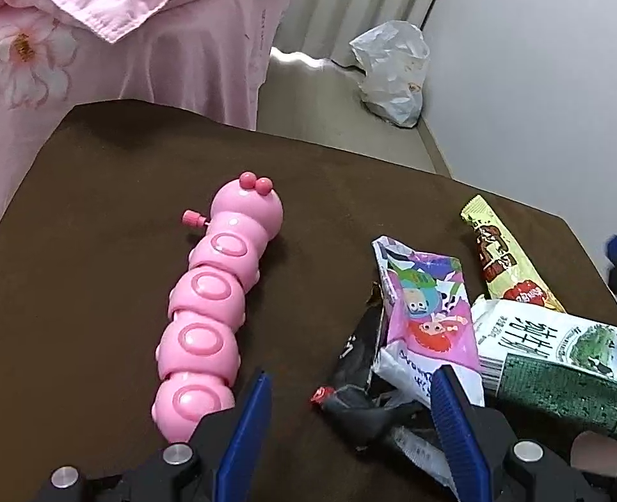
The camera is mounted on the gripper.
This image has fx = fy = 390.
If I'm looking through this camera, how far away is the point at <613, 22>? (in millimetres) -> Looks like 590 mm.
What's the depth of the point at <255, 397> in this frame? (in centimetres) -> Somewhere near 10.1 cm.
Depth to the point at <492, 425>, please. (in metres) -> 0.078 m or so.
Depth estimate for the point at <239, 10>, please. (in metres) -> I'd say 0.337 m.
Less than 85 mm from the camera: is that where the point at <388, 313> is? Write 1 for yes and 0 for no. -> 0
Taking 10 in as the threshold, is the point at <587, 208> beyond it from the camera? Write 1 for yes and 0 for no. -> 1
